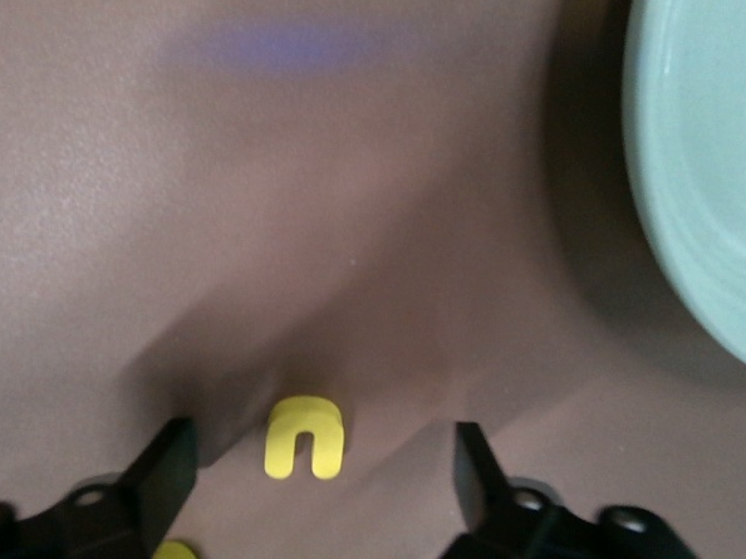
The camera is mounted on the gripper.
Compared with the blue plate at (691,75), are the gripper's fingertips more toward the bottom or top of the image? bottom
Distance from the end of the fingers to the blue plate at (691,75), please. 151 mm
